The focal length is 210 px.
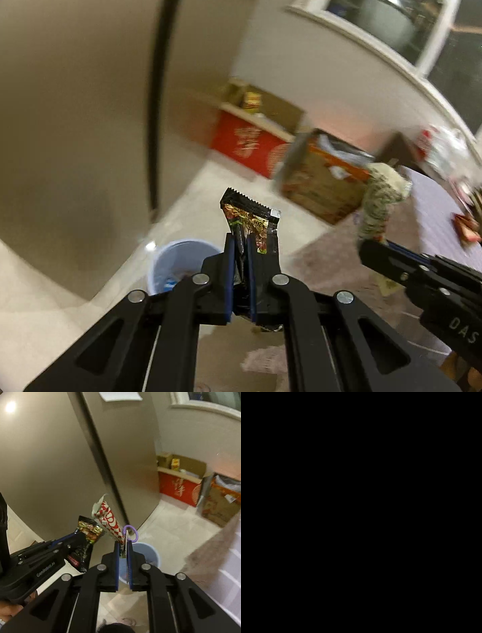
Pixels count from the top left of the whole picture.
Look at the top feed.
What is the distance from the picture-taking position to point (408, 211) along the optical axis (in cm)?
24.3

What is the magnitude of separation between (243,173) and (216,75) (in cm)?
64.4

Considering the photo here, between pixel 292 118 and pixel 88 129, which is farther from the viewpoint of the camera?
pixel 292 118

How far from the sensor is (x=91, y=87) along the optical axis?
0.222 metres

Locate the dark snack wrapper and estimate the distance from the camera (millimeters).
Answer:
(251,218), 136 millimeters

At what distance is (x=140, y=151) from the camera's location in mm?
459

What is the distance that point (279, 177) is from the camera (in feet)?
4.135

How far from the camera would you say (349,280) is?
0.289 metres

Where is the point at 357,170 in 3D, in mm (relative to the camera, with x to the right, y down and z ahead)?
(573, -120, 908)

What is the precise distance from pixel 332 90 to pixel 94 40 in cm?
108.5

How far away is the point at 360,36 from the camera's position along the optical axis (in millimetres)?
732

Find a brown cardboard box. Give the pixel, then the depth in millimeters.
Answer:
(320, 185), 1017 millimeters

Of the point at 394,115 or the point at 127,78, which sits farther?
the point at 394,115

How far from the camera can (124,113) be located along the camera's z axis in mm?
331

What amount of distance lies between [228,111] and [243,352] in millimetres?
1085

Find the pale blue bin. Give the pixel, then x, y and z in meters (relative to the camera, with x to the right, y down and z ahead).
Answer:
[179, 266], at (-0.217, 0.250, 0.682)

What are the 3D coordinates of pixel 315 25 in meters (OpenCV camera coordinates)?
(0.372, -0.848, 0.722)

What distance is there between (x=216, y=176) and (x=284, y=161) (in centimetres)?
49.0

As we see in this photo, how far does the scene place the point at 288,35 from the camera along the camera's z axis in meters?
0.815

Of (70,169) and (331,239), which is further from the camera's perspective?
(331,239)
